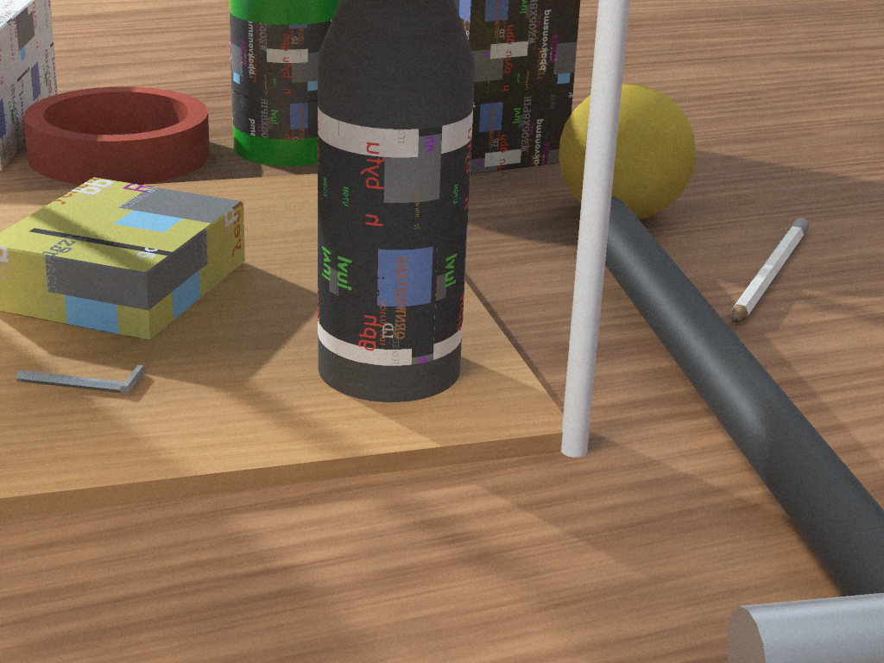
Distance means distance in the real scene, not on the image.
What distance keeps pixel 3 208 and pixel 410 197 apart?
0.896 feet

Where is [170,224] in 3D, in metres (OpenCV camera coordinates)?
(-0.111, -0.044, 0.582)

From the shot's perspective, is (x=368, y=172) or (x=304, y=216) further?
(x=304, y=216)

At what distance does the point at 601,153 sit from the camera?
45.0 cm

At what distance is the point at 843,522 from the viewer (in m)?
0.426

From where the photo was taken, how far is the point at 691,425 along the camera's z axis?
1.715 feet

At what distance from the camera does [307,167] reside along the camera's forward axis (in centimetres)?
75.9

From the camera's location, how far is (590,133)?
449mm

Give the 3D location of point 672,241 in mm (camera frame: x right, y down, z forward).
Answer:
(111, -44, 684)

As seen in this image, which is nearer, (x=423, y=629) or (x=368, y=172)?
(x=423, y=629)

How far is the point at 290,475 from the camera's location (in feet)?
1.557

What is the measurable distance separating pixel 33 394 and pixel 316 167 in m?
0.286

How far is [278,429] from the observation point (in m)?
0.493

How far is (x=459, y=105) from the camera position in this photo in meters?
0.477

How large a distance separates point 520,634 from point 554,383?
15.6 cm

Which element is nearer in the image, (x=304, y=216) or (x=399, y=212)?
(x=399, y=212)

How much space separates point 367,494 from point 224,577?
64 mm
